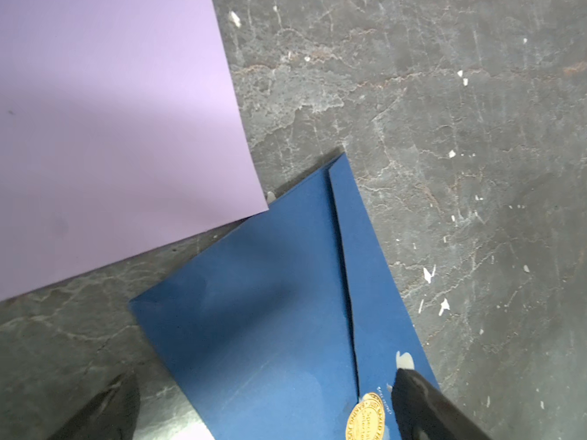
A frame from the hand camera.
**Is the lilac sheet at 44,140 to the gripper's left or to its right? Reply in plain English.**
Relative to the end effector, the lilac sheet at 44,140 falls on the left.

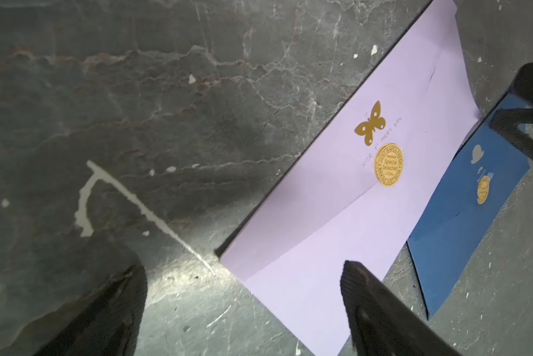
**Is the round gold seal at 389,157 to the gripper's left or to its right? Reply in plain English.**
Relative to the end effector, the round gold seal at 389,157 falls on the right.

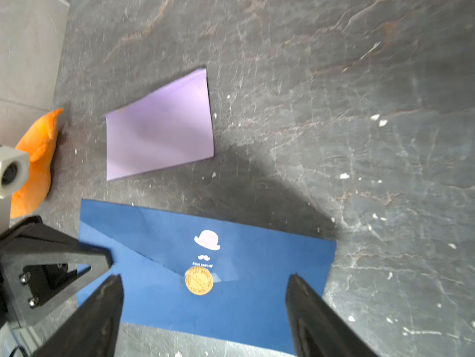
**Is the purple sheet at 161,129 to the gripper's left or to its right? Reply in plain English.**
Relative to the end effector, the purple sheet at 161,129 falls on the left.

